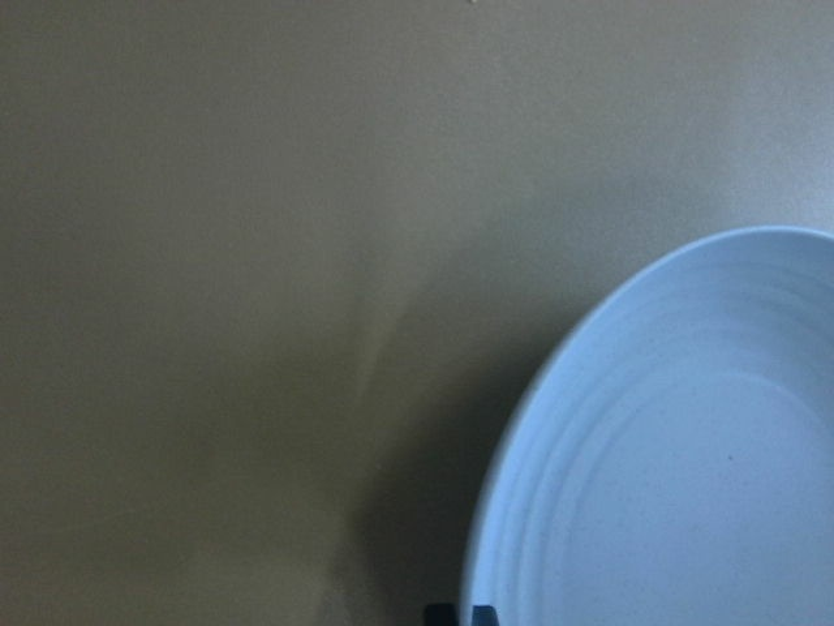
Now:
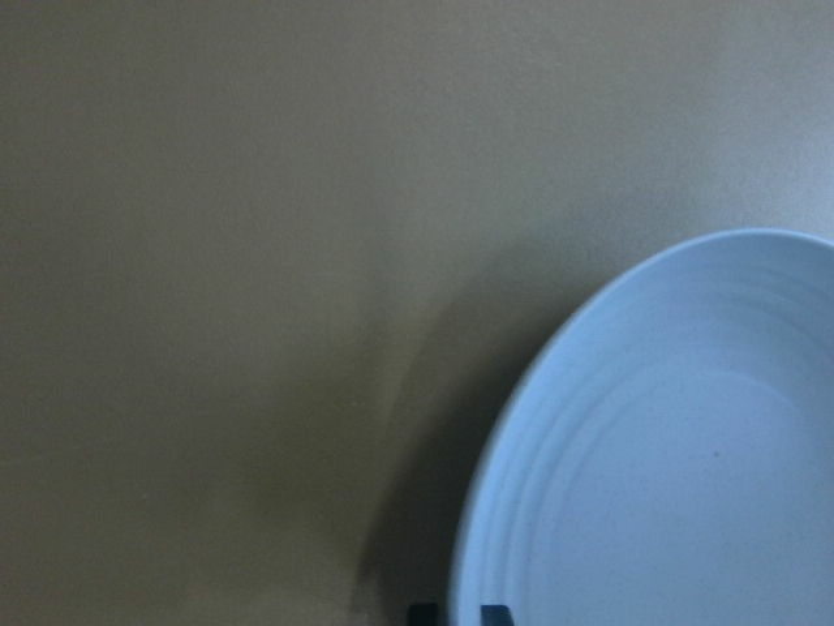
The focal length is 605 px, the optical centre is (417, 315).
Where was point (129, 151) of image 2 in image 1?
[153, 204]
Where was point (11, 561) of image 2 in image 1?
[37, 600]
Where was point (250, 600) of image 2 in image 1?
out of view
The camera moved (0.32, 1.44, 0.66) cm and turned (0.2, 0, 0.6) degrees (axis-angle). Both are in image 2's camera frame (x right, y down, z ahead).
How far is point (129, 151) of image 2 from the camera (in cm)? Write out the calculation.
In image 1: (153, 204)
Lens distortion: small
Corrected for the turn = (153, 204) rotated by (-0.2, 0, -0.6) degrees = (152, 209)
Parallax in y = 209 - 151 = 58 px
Pixels from centre = 209 - 315 = -106 px
Depth = (focal length · move down - pixels from centre · move ahead) / parallax = (605 · 1.44 - (-106) · 0.66) / 58 = (871.2 - (-69.96)) / 58 = 941.16 / 58 = 16.2 cm
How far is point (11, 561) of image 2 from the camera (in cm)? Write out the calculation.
In image 1: (37, 600)
Lens distortion: small
Corrected for the turn = (37, 600) rotated by (-0.2, 0, -0.6) degrees = (39, 607)
Parallax in y = 607 - 561 = 46 px
Pixels from centre = 607 - 315 = 292 px
Depth = (focal length · move down - pixels from centre · move ahead) / parallax = (605 · 1.44 - 292 · 0.66) / 46 = (871.2 - 192.72) / 46 = 678.48 / 46 = 14.7 cm
